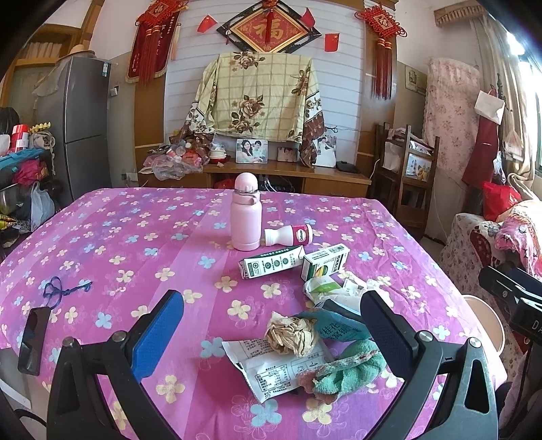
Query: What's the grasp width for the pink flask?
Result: 6.4 cm
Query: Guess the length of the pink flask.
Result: 16.9 cm
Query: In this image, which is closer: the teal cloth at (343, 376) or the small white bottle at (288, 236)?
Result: the teal cloth
